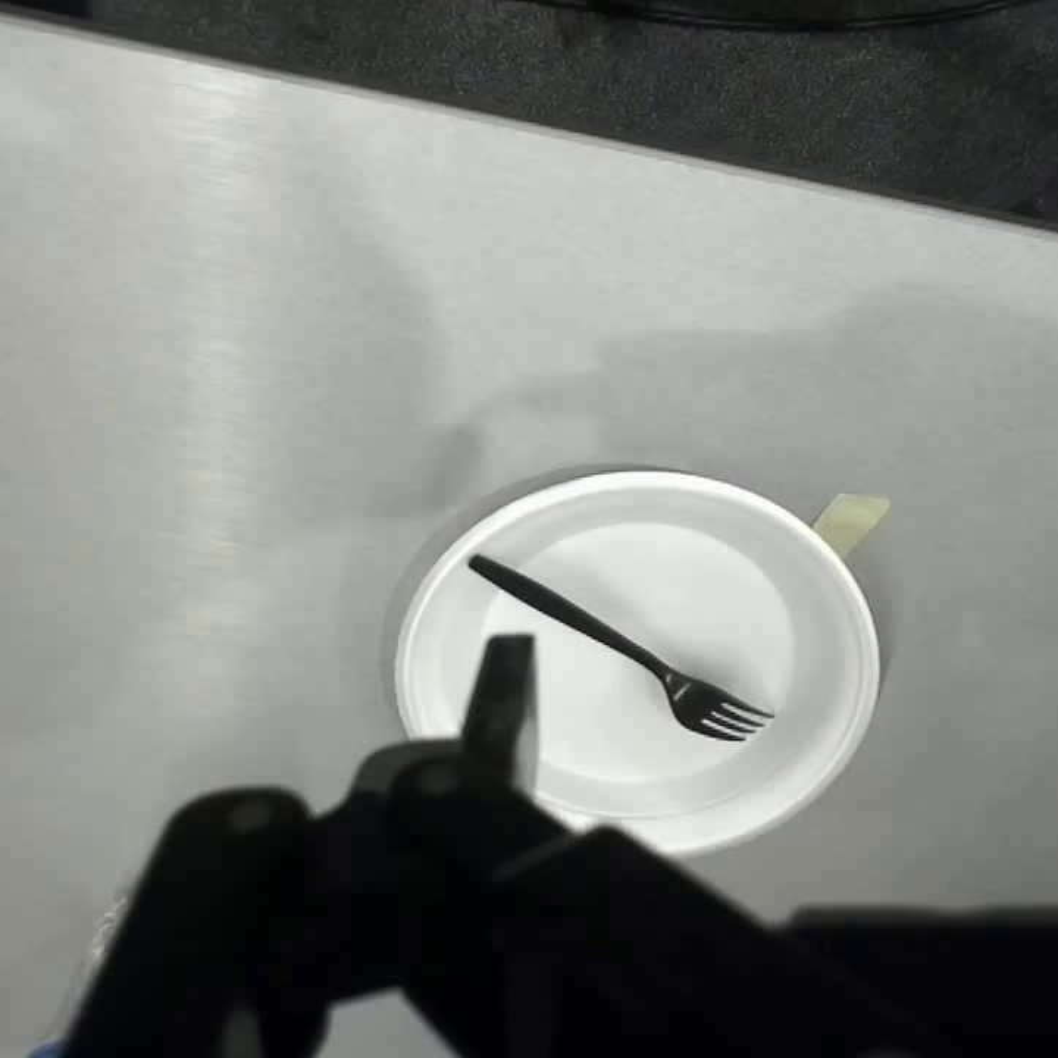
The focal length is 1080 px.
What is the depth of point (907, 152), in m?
1.158
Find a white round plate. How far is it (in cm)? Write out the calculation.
Pixel: (664, 548)
Edges: (452, 544), (846, 758)
Size in the image = sqrt((846 - 452)^2 + (758 - 544)^2) = 448 px
Physical size ≈ 21.6 cm
Depth = focal length * physical size / size in the image = 1080 * 21.6 / 448 = 52.1 cm
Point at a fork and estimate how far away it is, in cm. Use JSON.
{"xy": [704, 707], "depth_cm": 52.3}
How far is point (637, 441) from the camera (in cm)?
47.4
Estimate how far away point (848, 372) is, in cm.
46.0
